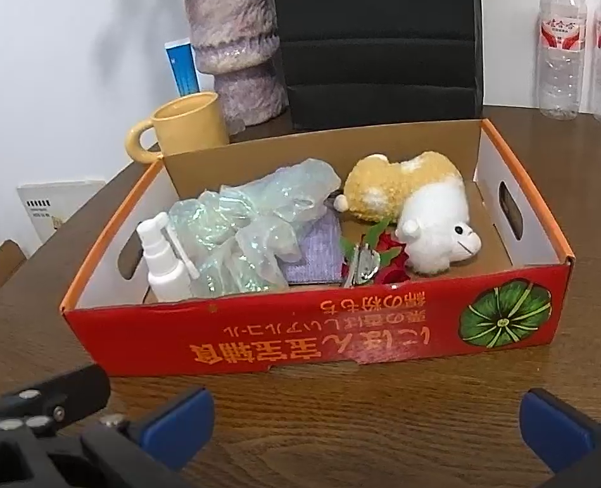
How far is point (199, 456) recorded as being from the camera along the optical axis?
265 millimetres

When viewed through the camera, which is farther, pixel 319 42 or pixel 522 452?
pixel 319 42

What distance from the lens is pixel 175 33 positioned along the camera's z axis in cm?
77.5

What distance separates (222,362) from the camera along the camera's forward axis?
0.31m

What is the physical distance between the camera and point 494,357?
11.06 inches

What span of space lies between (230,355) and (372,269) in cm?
11.2

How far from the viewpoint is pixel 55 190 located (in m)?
1.16

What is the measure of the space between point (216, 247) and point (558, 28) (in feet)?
1.63

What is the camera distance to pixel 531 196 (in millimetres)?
297

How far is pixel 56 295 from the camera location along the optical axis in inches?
17.44

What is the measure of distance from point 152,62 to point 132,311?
27.33 inches

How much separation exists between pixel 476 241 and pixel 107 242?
29.0 cm

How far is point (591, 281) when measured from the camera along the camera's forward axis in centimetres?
31.6

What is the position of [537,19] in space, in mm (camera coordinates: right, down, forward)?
(315, -323, 544)

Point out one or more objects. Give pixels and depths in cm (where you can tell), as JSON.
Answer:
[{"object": "purple cloth", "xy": [315, 254], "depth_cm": 37.7}, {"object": "white spray bottle", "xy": [163, 259], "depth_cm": 31.1}, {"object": "red flower clip", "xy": [375, 262], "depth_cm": 32.6}, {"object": "red cardboard box", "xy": [305, 330], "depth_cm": 27.9}, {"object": "crumpled clear plastic bag", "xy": [248, 228]}]

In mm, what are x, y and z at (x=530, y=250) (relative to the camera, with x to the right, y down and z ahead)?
(160, 3, 303)

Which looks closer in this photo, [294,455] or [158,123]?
[294,455]

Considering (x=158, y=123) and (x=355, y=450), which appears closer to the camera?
(x=355, y=450)
